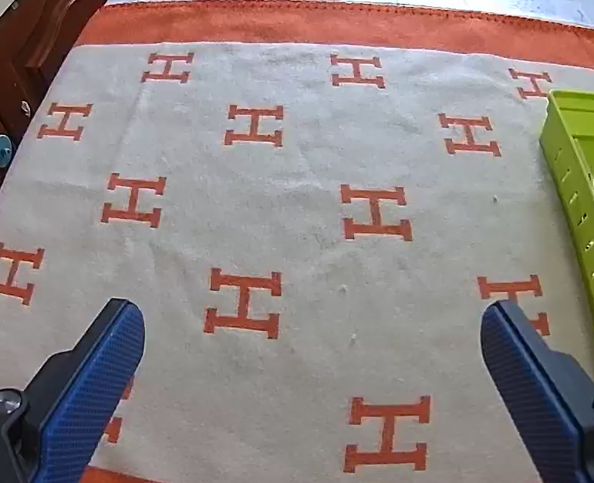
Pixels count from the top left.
> Tell me the distance from the camera to pixel (555, 11).
472 millimeters
> How far is pixel (414, 197) from where the picture was taken?
334 millimeters
> Measure pixel (355, 106) to pixel (453, 316), straight line.
191 millimeters
> What is the depth value of pixel (234, 280)?
304 millimeters
> pixel (355, 106) vs pixel (453, 316), which is further away
Pixel (355, 106)
